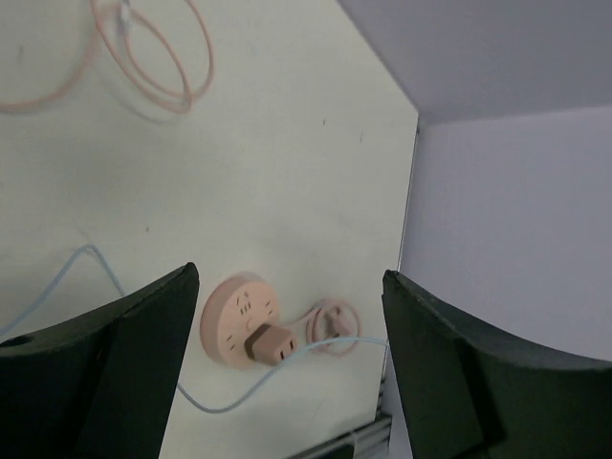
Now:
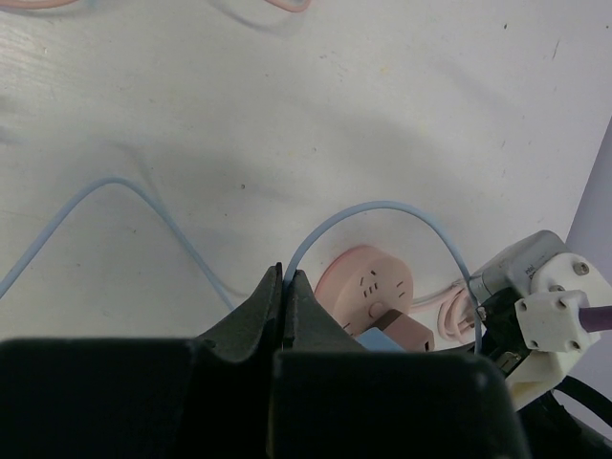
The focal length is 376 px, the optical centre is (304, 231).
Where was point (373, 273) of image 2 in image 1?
[246, 294]
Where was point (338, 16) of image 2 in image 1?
[209, 115]
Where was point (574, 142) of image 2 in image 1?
[387, 199]
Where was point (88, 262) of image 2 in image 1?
[25, 287]
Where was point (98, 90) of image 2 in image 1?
[42, 160]
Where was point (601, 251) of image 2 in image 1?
[421, 277]
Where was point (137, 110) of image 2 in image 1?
[69, 174]
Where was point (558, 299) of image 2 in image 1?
moved
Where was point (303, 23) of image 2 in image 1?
[186, 119]
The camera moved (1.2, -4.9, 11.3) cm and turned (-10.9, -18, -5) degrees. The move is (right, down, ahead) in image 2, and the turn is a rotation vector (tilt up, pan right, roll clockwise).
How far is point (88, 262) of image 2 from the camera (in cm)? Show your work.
Same point in image 1: (25, 287)
Lens distortion: small
Corrected for the turn = (25, 287) rotated by (10.9, 18, 5) degrees = (178, 196)
Shift in x = 178 − 88 = 90 px
Pixels from centre = 178 − 304 = -126 px
Depth = (focal length × move right − pixels from centre × move ahead) / shift = (376 × 1.2 − (-126) × 11.3) / 90 = (451.2 − (-1423.8)) / 90 = 1875 / 90 = 20.8 cm
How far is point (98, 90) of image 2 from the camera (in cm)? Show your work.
Same point in image 1: (42, 160)
Lens distortion: small
Corrected for the turn = (42, 160) rotated by (10.9, 18, 5) degrees = (190, 82)
Shift in x = 190 − 98 = 92 px
Pixels from centre = 190 − 304 = -114 px
Depth = (focal length × move right − pixels from centre × move ahead) / shift = (376 × 1.2 − (-114) × 11.3) / 92 = (451.2 − (-1288.2)) / 92 = 1739.4 / 92 = 18.9 cm
